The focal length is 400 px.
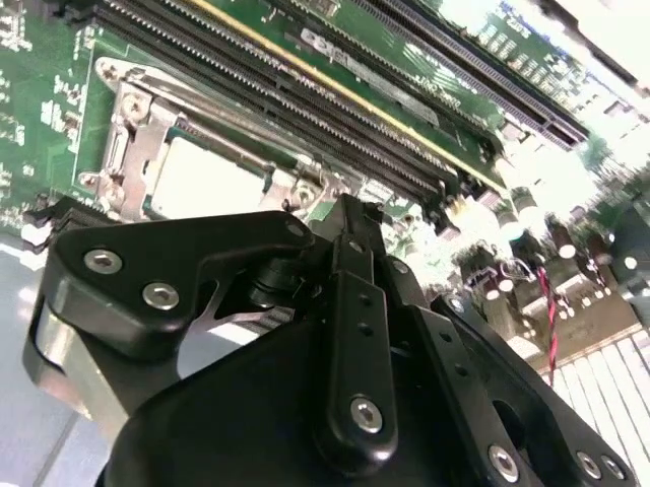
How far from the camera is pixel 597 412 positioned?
0.152 metres

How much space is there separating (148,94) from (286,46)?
65 mm

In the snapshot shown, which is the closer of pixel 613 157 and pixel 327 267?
pixel 327 267

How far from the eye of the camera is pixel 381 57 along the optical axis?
0.129m

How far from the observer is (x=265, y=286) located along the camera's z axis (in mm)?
107

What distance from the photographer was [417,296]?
4.50 inches

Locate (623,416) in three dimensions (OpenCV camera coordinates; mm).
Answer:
(109, 64, 144)

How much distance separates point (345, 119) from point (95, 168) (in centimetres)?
11.0

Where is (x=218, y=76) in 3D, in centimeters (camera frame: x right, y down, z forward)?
(-3.5, -5.5, 13.3)

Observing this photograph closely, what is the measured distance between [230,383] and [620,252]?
6.70 inches

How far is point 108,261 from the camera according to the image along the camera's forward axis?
7.2 centimetres

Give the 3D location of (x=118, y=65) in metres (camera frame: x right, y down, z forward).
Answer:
(-0.071, -0.061, 0.137)

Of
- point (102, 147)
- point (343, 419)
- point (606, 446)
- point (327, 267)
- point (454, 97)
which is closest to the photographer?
point (343, 419)

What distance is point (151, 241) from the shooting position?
82 mm

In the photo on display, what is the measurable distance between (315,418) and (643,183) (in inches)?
6.10

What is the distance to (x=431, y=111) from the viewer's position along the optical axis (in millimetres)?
125

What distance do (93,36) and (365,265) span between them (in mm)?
117

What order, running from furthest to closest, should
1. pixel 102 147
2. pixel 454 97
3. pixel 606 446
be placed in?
pixel 102 147 → pixel 454 97 → pixel 606 446

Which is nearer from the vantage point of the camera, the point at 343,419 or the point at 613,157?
the point at 343,419

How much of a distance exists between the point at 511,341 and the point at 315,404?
139 mm

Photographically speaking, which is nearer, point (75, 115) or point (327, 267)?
point (327, 267)

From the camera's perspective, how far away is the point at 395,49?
0.126 meters

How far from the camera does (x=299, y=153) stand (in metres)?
0.153
